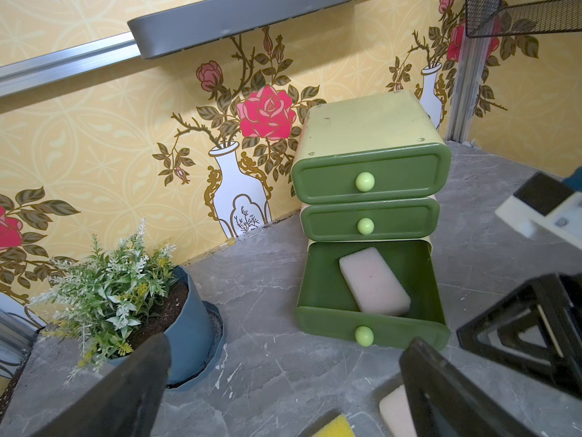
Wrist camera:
Operator: Compute the depth of the green drawer seen at (401, 219) in camera coordinates. In centimeters, please.
Robot: 34.4
Operator: Would a 8.8 centimeters advance of the TCP along its approach vector fall short of the potted plant seen at (125, 295)? Answer yes or no.
Robot: Yes
Operator: How much further along its pointing direction must the tool tip go to reach the level of the round light green knob seen at (365, 178)? In centimeters, please.
Robot: 23.9
Operator: left or right of the gripper, the round light green knob seen at (365, 178)?
Robot: right
Operator: Quick one: is the potted plant seen at (125, 295) leftward of the tool tip? Answer yes or no.
Robot: Yes
